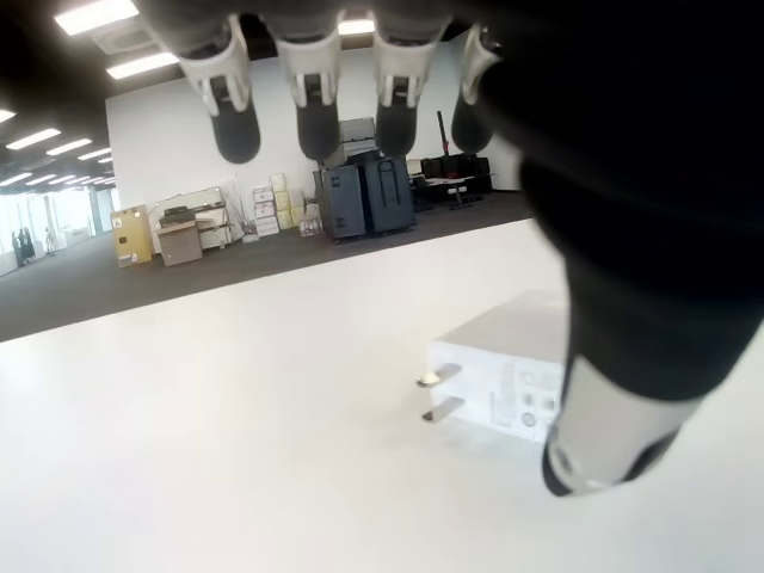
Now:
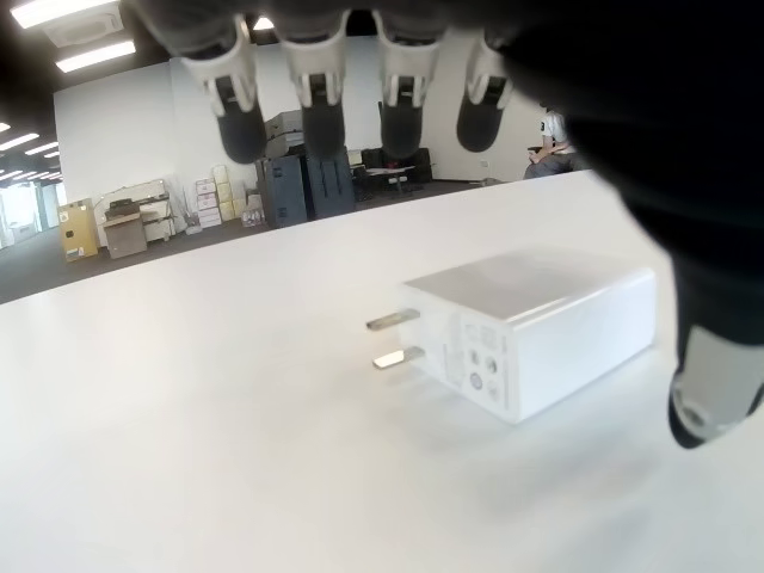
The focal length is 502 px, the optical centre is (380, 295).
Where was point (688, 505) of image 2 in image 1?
out of view
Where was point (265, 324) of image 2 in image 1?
[257, 413]
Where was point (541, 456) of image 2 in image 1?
out of view
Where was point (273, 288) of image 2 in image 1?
[282, 354]
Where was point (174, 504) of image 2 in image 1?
out of view
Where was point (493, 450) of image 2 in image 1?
out of view
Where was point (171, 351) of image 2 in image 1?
[151, 439]
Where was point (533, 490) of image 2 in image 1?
out of view
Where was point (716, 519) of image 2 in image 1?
out of view
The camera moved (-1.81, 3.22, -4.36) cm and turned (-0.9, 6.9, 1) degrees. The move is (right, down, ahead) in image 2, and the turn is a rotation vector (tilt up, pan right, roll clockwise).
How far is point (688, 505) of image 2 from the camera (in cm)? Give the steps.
Match in image 1: out of view, so can't triangulate
Depth ≈ 8.0 cm
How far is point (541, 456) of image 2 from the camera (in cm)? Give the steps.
Match in image 1: out of view, so can't triangulate
Depth ≈ 10.9 cm
